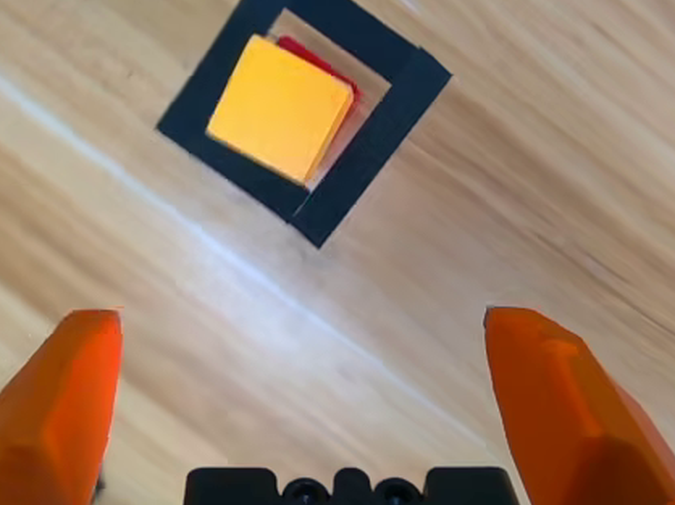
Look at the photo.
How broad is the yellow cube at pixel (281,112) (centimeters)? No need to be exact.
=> 4
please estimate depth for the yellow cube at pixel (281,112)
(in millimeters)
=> 227
